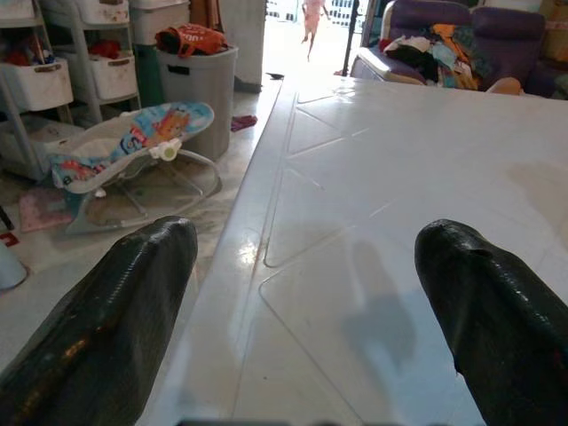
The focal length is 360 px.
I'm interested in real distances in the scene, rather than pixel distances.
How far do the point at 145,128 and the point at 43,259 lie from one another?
0.609 meters

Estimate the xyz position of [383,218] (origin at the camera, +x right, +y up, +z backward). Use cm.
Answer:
(7.6, -0.5, -28.6)

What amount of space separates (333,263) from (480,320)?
0.163 metres

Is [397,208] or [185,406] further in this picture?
[397,208]

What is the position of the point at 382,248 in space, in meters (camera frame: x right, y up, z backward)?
(0.067, -0.026, -0.253)

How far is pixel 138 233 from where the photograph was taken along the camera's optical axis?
8.1 centimetres

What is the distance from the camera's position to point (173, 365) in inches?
6.54

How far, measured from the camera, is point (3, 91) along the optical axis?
4.000 ft

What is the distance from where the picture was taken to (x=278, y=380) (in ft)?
0.543

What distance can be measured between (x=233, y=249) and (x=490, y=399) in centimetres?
18.0

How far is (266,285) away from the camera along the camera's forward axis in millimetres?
213

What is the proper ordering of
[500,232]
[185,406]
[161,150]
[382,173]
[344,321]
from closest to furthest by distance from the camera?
[185,406], [344,321], [500,232], [382,173], [161,150]

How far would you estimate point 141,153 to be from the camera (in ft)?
4.007

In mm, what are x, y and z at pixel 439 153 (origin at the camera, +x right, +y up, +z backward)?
(173, 68, -408)

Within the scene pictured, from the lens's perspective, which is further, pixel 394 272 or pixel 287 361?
pixel 394 272

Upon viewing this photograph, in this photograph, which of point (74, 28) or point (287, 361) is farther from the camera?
point (74, 28)

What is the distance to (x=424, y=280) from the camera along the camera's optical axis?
99 mm

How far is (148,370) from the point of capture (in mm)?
74

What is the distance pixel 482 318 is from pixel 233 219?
0.206 metres

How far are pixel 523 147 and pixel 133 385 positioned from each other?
51.3 centimetres

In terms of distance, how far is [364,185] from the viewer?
32.8 cm

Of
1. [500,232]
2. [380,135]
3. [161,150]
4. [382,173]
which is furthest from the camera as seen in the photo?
[161,150]

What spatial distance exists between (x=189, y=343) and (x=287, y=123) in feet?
1.022
